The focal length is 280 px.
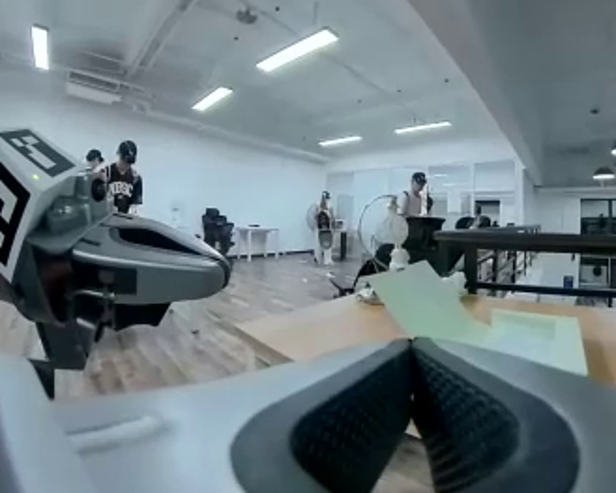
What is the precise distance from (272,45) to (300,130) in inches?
106.61

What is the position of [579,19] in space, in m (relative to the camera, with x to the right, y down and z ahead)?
(2.849, -2.547, 1.507)

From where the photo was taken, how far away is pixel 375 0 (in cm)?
259.8

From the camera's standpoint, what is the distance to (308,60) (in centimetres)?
421.7

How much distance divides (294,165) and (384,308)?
6.394 meters

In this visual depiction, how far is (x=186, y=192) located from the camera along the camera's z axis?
5887 millimetres

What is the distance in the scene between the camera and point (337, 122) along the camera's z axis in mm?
6388

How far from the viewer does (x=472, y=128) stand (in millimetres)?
4732

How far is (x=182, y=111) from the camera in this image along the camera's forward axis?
5.558 meters

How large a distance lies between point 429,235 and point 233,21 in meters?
4.046

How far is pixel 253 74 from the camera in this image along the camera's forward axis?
15.760 ft

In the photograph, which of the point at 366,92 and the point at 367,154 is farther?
the point at 367,154

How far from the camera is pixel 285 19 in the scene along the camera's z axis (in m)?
3.231

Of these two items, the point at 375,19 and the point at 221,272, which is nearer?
the point at 221,272

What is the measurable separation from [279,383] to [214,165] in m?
6.611

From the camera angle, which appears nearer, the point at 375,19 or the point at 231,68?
the point at 375,19

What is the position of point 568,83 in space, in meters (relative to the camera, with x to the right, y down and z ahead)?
(3.817, -2.461, 2.575)

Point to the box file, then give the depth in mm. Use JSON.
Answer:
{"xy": [422, 302], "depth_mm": 701}
